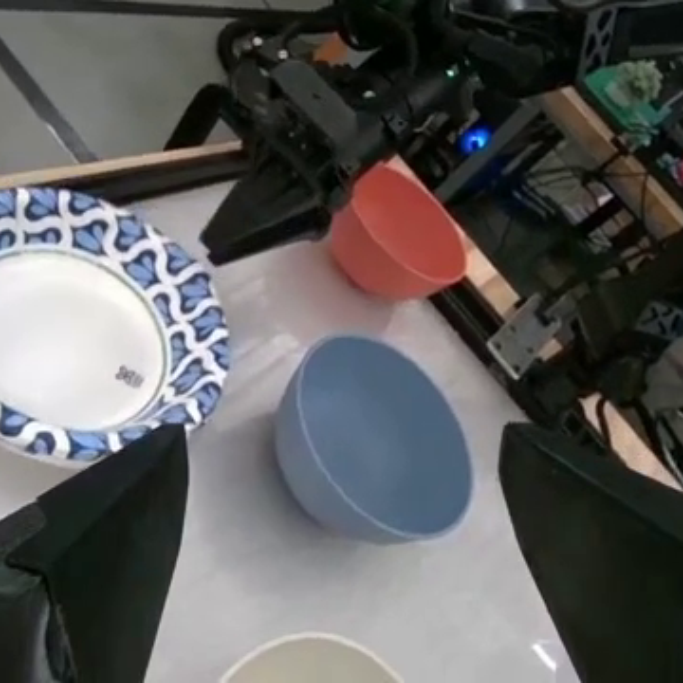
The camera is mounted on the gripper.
The camera sees the blue round bowl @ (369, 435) at a depth of 0.487 m.
